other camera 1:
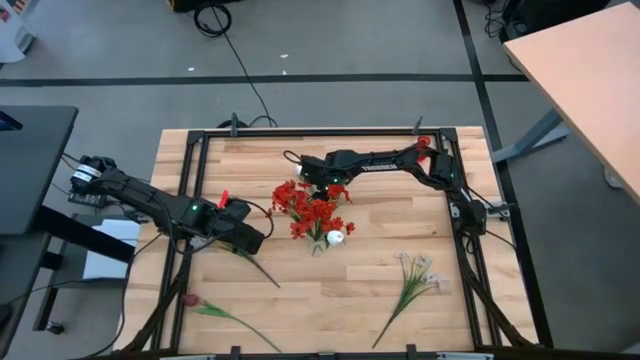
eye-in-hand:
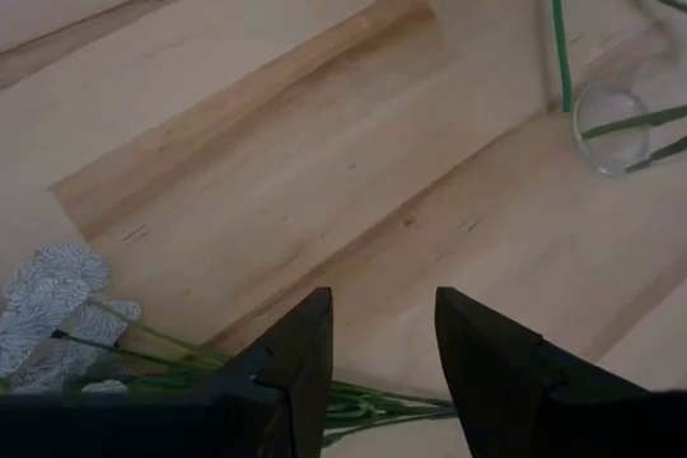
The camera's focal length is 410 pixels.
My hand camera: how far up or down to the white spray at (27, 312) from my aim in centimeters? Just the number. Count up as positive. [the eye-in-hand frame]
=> -2.1
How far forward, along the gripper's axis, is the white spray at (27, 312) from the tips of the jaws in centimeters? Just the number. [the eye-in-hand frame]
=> 3.0
